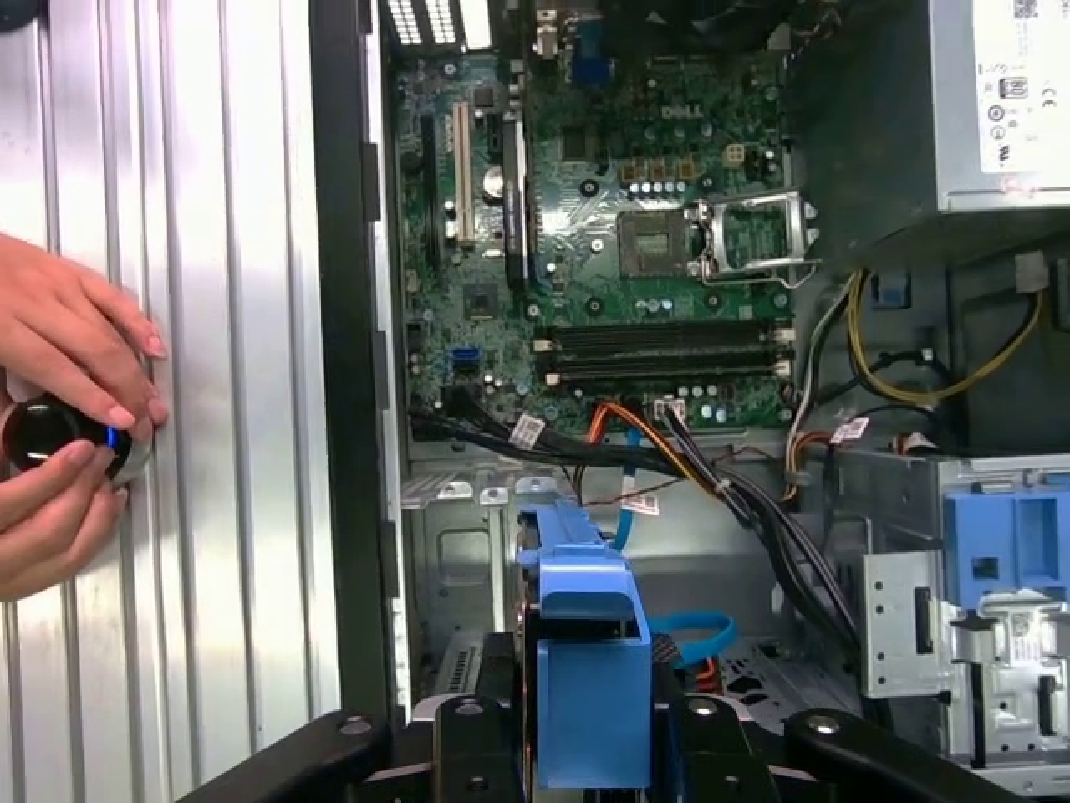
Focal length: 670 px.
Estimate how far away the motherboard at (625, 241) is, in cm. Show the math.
Real size ≈ 24.3 cm
Edge pixels: (402, 248), (785, 237)
Apparent size = √((785 − 402)² + (248 − 237)²) = 383 px
Depth = focal length × real size ÷ apparent size = 670 × 24.3 ÷ 383 = 42.5 cm
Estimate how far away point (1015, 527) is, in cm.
26.7
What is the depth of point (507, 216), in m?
0.354
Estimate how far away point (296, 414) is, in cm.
44.0
